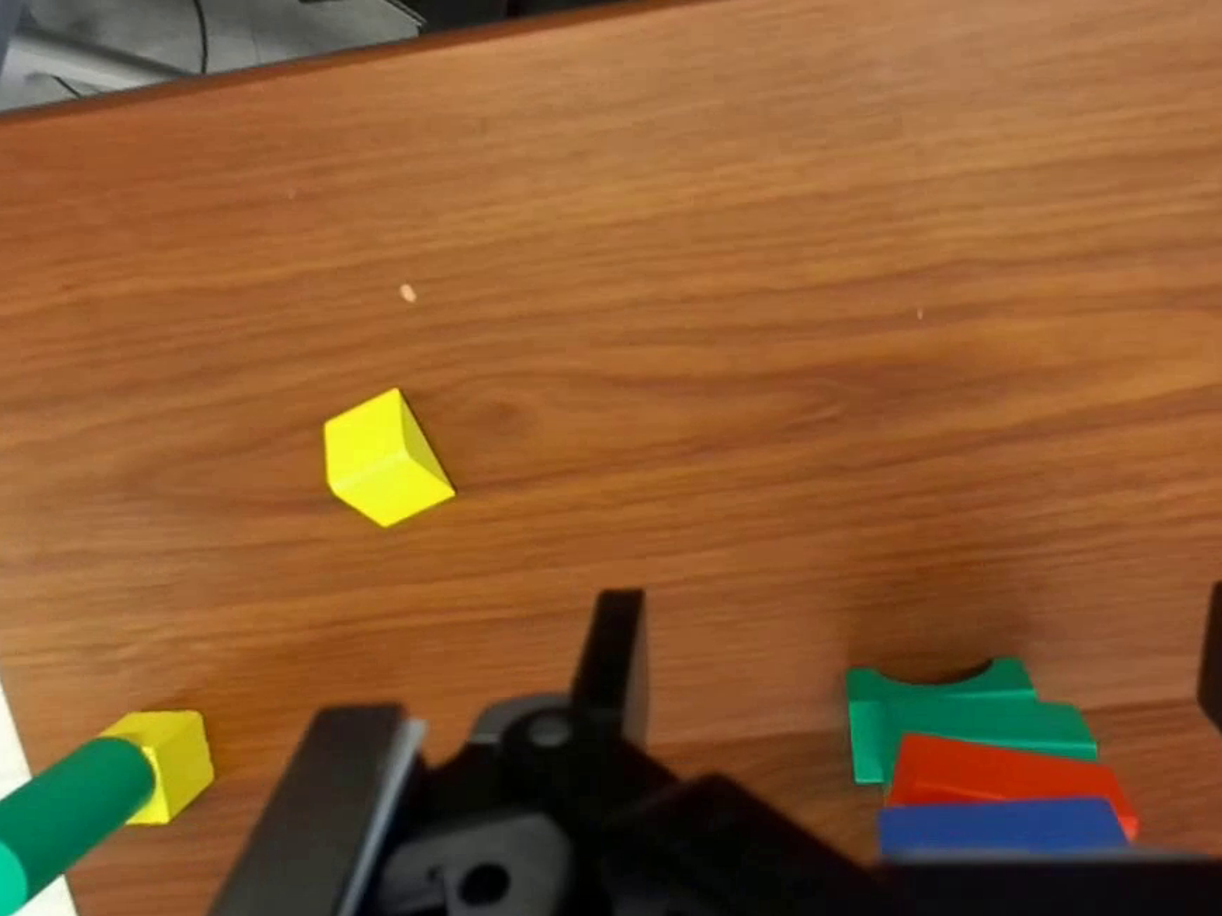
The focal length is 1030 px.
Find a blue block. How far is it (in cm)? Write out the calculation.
Pixel: (1012, 826)
Endpoints: (880, 834), (1120, 824)
Size in pixels = √((1120 − 880)² + (834 − 824)²) = 240 px
Real size ≈ 6.1 cm
Depth = focal length × real size ÷ size in pixels = 1030 × 6.1 ÷ 240 = 26.2 cm
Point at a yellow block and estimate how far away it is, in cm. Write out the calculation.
Pixel: (386, 479)
Endpoints: (350, 411), (407, 516)
Size in pixels = √((407 − 350)² + (516 − 411)²) = 119 px
Real size ≈ 4.0 cm
Depth = focal length × real size ÷ size in pixels = 1030 × 4.0 ÷ 119 = 34.6 cm
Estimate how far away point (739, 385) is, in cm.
34.5
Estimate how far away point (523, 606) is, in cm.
36.9
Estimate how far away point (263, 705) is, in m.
0.39
